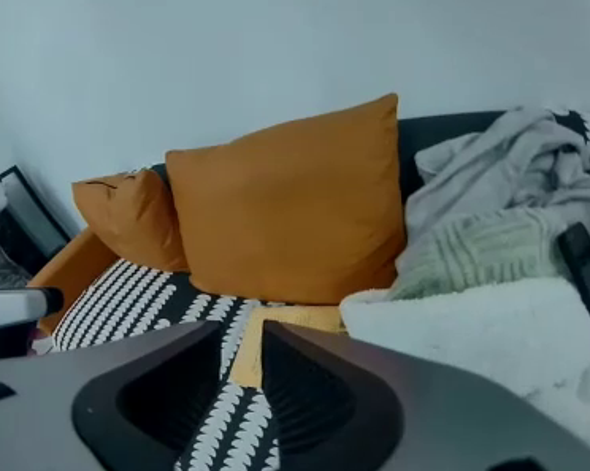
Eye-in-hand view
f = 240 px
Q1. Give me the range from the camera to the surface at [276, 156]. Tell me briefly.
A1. The surface at [276, 156] sits about 41.6 centimeters away.

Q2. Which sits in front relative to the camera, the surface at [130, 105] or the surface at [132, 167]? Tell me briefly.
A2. The surface at [130, 105] is in front.

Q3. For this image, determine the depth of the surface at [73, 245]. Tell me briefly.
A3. Its depth is about 69.6 centimeters.

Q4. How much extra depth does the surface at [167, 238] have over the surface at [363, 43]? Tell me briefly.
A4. Approximately 20.7 centimeters.

